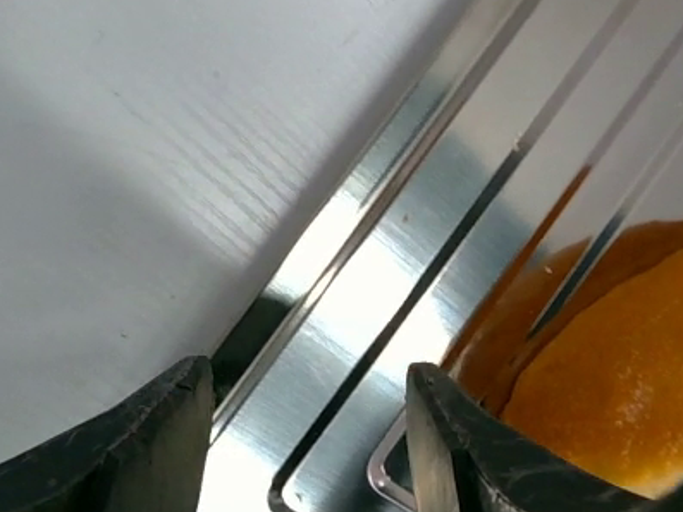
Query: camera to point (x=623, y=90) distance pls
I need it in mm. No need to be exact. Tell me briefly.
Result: The camera is 222 mm from point (x=623, y=90).
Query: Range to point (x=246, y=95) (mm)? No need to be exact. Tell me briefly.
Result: Roughly 178 mm from the viewpoint.
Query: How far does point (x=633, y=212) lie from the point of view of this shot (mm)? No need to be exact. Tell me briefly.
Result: Depth: 232 mm.
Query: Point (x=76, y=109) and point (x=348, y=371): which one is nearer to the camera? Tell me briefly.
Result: The nearer one is point (x=76, y=109).
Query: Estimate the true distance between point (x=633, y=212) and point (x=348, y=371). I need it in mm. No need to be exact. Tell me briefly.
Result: About 114 mm, straight-line.
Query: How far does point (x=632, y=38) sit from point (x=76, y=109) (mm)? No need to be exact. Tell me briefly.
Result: Best guess: 169 mm.
